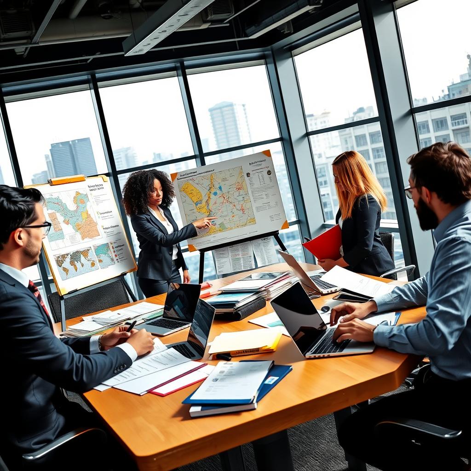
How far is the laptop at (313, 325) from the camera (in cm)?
193.2
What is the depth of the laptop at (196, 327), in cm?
213.5
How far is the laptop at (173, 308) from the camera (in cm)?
259.6
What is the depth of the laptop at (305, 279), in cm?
267.6
